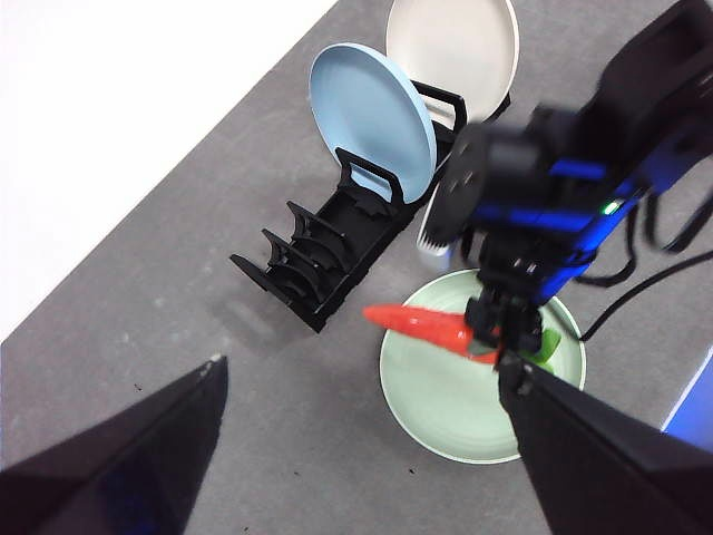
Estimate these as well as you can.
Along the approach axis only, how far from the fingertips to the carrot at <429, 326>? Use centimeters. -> 26.2 cm.
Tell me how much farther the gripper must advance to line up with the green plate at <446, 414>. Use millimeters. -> 315 mm.
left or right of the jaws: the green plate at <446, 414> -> Right.
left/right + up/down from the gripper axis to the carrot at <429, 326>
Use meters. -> Right 0.054 m, down 0.120 m.
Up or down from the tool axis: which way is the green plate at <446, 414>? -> Down.
